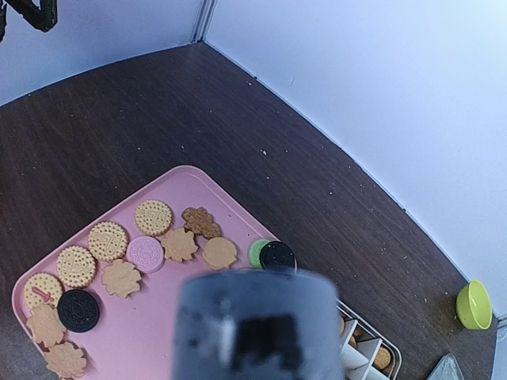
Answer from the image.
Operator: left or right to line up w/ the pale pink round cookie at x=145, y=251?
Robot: My answer: left.
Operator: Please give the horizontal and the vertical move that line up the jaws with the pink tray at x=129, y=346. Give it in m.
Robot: 0.133m to the left and 0.151m down.
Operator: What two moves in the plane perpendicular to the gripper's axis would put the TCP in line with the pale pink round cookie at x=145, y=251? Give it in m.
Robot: Shift 0.130m to the left and 0.093m down.
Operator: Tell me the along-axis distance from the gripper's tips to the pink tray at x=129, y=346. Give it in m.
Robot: Something like 0.075m.
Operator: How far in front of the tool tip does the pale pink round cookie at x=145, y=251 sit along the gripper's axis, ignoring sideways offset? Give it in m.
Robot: Approximately 0.168m.
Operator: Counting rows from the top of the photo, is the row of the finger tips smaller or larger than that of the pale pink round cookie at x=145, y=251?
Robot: The row number is larger for the finger tips.
